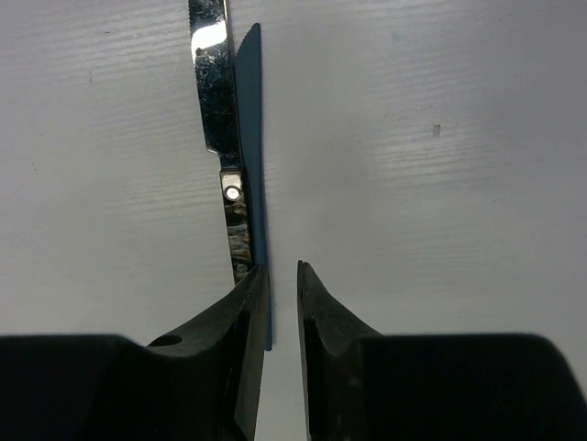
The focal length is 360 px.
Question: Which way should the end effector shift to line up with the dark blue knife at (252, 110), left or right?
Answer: Left

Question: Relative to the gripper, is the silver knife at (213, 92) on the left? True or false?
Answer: True

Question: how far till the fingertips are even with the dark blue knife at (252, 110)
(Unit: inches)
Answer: Approximately 2.8 in

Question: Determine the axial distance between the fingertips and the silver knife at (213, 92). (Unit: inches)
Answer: Approximately 2.9 in

